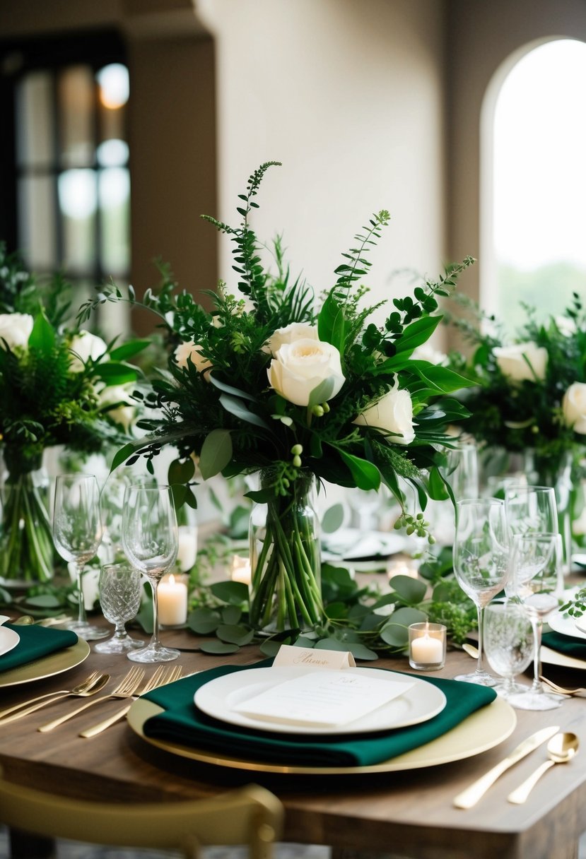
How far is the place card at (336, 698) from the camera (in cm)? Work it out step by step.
Edge pixels: (236, 710), (415, 682)
Physical size ≈ 19.3 cm
Size in the image = √((415 - 236)² + (710 - 682)²) = 181 px
Focal length ≈ 950 px
Distance from the camera = focal length × physical size / size in the image = 950 × 19.3 / 181 = 101.3 cm
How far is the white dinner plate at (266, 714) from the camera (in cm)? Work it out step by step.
Edge pixels: (194, 700), (445, 700)
Physical size ≈ 27.0 cm
Size in the image = 445 - 194 = 251 px
Distance from the camera = focal length × physical size / size in the image = 950 × 27.0 / 251 = 102.2 cm
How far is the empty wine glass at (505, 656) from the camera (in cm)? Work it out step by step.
Edge pixels: (507, 602), (507, 698)
Physical size ≈ 11.0 cm
Size in the image = 698 - 602 = 96 px
Distance from the camera = focal length × physical size / size in the image = 950 × 11.0 / 96 = 108.9 cm
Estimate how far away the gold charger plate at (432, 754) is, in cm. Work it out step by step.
Edge pixels: (130, 729), (516, 727)
Physical size ≈ 38.2 cm
Size in the image = √((516 - 130)² + (729 - 727)²) = 386 px
Distance from the camera = focal length × physical size / size in the image = 950 × 38.2 / 386 = 94.0 cm
